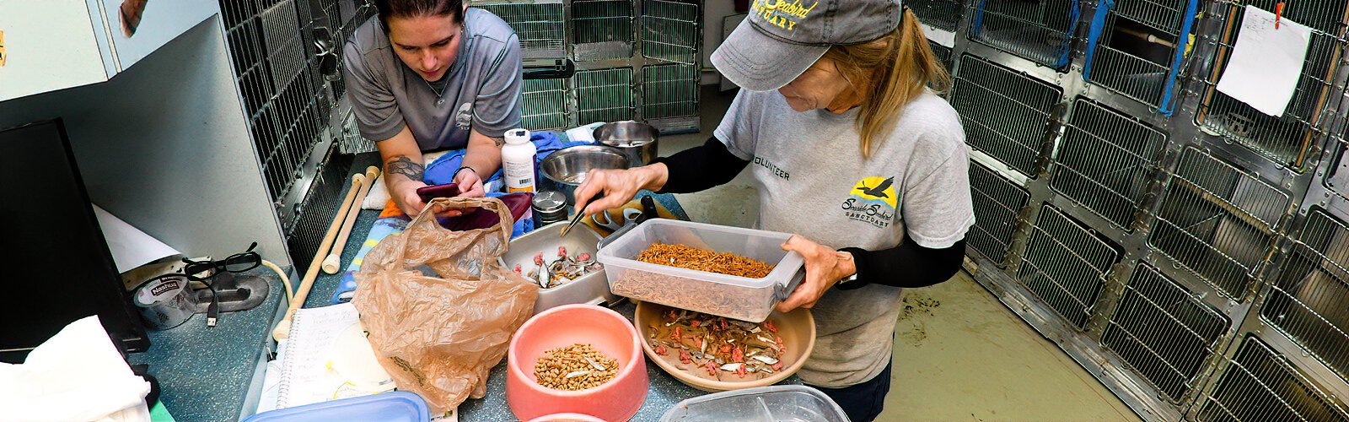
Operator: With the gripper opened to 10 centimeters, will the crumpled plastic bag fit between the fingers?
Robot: no
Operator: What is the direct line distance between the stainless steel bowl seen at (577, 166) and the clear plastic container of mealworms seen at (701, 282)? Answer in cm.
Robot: 76.1 centimeters
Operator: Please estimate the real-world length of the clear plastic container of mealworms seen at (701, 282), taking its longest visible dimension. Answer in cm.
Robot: 29.1 centimeters
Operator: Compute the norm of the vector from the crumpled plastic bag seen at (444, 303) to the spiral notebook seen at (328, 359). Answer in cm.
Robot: 22.1 centimeters
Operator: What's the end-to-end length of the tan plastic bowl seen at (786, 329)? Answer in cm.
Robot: 25.1 centimeters
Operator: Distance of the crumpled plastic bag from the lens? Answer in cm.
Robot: 111.8 centimeters
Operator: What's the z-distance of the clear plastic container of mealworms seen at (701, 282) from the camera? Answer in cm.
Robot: 115.9 centimeters
